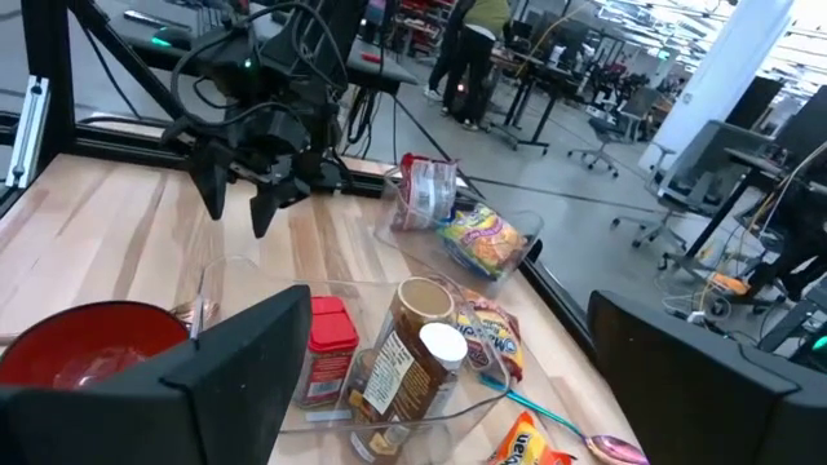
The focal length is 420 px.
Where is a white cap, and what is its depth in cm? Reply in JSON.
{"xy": [443, 340], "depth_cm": 37.2}
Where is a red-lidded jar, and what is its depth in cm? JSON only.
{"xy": [334, 336], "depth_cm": 36.8}
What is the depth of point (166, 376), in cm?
6.1
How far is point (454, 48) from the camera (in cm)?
494.7
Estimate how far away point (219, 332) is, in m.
0.077
